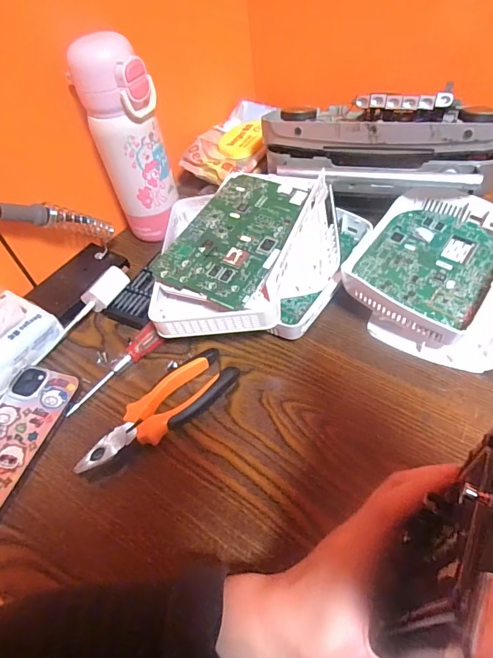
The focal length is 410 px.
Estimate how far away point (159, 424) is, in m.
0.36
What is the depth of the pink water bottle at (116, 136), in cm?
45.9
